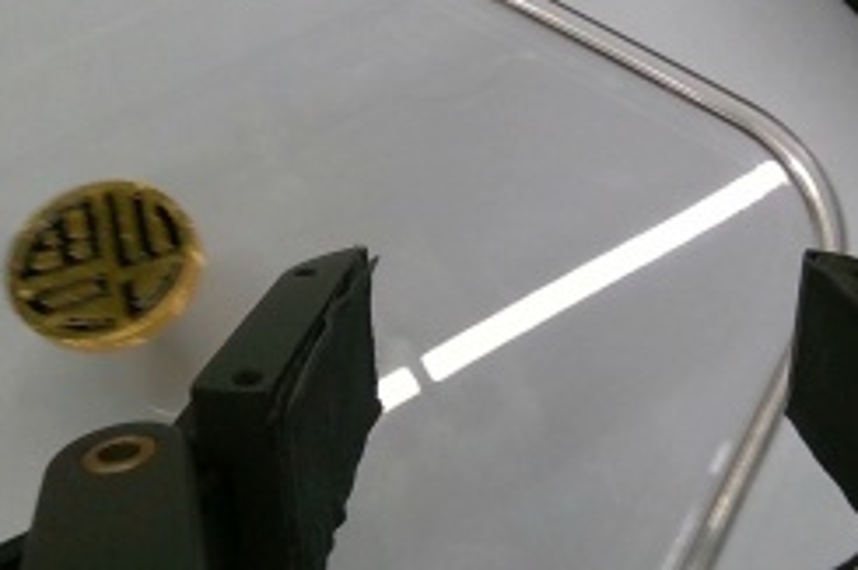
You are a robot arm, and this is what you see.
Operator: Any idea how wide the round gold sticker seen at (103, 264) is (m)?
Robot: 0.032
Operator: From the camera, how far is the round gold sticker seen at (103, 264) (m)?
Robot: 0.135
